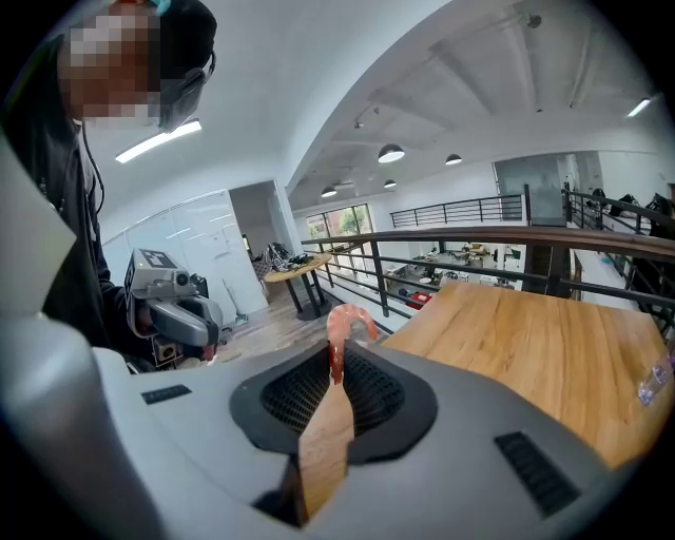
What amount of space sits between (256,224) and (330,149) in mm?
3095

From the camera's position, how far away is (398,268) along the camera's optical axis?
6768 mm

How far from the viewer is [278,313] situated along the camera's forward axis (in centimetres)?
238.6

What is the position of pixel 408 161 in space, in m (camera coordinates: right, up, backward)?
(2.546, 3.671, -4.717)

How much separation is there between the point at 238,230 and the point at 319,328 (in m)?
2.02

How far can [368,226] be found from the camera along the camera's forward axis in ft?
23.91

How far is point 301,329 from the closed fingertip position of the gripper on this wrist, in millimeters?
1953

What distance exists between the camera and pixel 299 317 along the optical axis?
2.10 metres

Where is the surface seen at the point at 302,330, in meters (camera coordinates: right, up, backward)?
(-0.410, -0.779, -1.838)

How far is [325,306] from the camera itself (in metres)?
2.23

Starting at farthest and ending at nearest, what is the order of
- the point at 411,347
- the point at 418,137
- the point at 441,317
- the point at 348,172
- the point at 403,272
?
1. the point at 403,272
2. the point at 348,172
3. the point at 418,137
4. the point at 441,317
5. the point at 411,347

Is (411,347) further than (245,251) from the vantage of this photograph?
No

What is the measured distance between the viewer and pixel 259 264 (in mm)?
3967

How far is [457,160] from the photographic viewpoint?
317.8 cm

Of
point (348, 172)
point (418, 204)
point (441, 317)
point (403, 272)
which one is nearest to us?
point (441, 317)

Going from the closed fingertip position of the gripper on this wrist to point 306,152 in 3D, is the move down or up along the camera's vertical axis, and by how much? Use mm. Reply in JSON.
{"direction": "up", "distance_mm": 1360}

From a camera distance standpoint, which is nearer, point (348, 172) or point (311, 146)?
point (311, 146)

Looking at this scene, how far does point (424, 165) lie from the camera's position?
14.874ft

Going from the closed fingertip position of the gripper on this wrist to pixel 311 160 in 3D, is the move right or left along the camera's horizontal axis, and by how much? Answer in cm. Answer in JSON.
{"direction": "left", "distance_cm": 30.9}

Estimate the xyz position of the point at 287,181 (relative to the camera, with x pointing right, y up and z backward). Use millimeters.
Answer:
(-820, 1432, -2451)

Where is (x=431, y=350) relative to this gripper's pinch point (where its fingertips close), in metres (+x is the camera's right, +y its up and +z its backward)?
(0.293, -0.198, -0.295)

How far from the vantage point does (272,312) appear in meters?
2.47

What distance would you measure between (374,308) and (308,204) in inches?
172.00

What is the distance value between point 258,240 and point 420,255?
7.46 metres

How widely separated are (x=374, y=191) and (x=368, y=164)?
1.03 m

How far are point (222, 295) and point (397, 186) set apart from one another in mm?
7252
